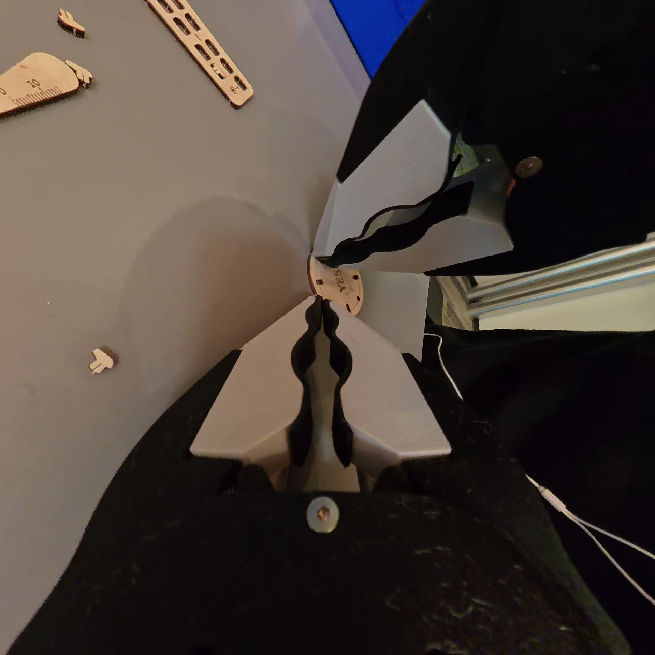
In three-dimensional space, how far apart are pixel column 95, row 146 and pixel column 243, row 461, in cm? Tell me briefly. Close to 12.0 cm.
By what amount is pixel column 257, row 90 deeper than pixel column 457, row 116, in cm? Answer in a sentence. Depth difference is 9.2 cm.
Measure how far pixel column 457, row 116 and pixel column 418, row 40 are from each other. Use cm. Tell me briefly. About 2.0 cm, straight-line.
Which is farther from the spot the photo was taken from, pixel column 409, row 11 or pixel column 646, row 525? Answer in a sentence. I'd go with pixel column 409, row 11.
